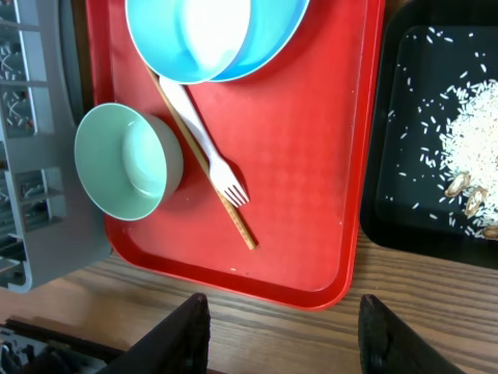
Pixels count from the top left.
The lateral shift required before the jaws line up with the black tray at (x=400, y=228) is 10.5cm to the right.
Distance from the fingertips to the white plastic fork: 26.1cm.
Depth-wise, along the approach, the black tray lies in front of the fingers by 18.9cm.
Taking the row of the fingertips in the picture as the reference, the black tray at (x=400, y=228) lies above it.
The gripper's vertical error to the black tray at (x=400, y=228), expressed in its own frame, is 8.9cm down.
